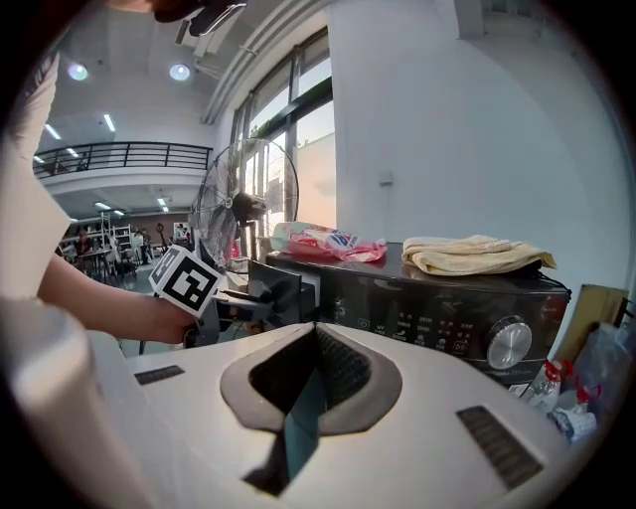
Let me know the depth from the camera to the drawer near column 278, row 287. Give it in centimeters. 25.7 cm
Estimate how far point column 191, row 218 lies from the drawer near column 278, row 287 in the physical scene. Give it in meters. 5.554 m
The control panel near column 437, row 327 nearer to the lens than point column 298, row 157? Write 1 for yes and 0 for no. 1
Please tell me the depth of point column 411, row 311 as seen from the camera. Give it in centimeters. 16.7 cm
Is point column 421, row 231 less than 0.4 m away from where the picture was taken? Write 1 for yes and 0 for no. 0
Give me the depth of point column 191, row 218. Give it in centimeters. 395.3 cm
